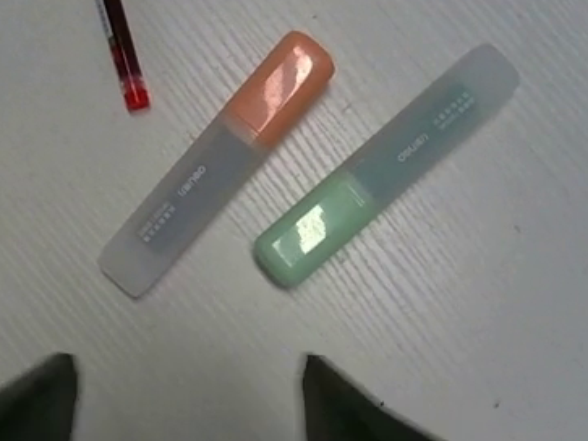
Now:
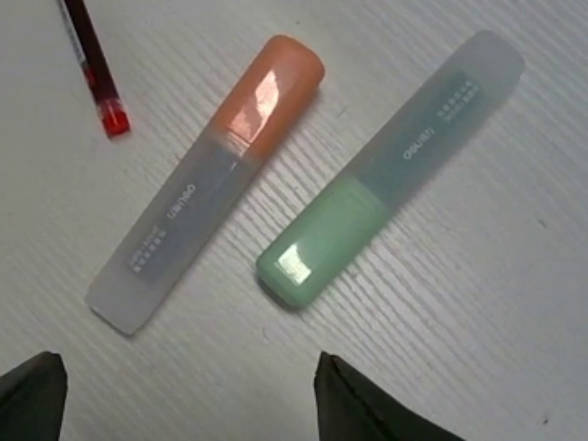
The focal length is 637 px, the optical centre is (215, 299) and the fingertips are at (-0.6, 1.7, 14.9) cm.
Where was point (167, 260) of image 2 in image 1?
[174, 233]
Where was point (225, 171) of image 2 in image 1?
[234, 156]
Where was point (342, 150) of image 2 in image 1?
[344, 143]
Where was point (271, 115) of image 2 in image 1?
[280, 108]
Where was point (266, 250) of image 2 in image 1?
[264, 232]
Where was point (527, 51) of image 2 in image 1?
[524, 65]
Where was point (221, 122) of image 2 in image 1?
[233, 109]
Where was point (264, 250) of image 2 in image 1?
[263, 232]
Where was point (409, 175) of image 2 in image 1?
[400, 176]
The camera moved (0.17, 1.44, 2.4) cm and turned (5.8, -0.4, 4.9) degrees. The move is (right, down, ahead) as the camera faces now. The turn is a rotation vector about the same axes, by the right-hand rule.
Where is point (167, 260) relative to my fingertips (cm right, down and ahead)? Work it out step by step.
Same point in image 1: (174, 233)
Lens distortion: small
With the camera's turn undone = (174, 233) rotated by (-5.8, 0.4, -4.9) degrees = (176, 301)
Shift in y = 301 - 260 = 41 px
Pixels from centre = 301 - 299 = 2 px
Depth = (focal length * move down - pixels from centre * move ahead) / shift = (637 * 1.44 - 2 * 2.4) / 41 = (917.28 - 4.8) / 41 = 912.48 / 41 = 22.3 cm
Right of the camera = (x - centre x) * depth / focal length = (167 - 215) * 22.3 / 637 = -1.7 cm
Down from the camera = (y - centre y) * depth / focal length = (260 - 299) * 22.3 / 637 = -1.4 cm
Offset = (right, down, depth) - fingertips = (-1.7, -1.4, 22.3) - (-0.6, 1.7, 14.9) = (-1.1, -3.1, 7.4) cm
Between the fingers? no
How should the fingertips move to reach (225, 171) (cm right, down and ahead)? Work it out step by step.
Same point in image 1: (234, 156)
Lens distortion: small
With the camera's turn undone = (234, 156) rotated by (-5.8, 0.4, -4.9) degrees = (229, 221)
Shift in y = 221 - 171 = 50 px
Pixels from centre = 221 - 299 = -78 px
Depth = (focal length * move down - pixels from centre * move ahead) / shift = (637 * 1.44 - (-78) * 2.4) / 50 = (917.28 - (-187.2)) / 50 = 1104.48 / 50 = 22.1 cm
Right of the camera = (x - centre x) * depth / focal length = (225 - 215) * 22.1 / 637 = 0.3 cm
Down from the camera = (y - centre y) * depth / focal length = (171 - 299) * 22.1 / 637 = -4.4 cm
Offset = (right, down, depth) - fingertips = (0.3, -4.4, 22.1) - (-0.6, 1.7, 14.9) = (0.9, -6.1, 7.2) cm
Between the fingers? no
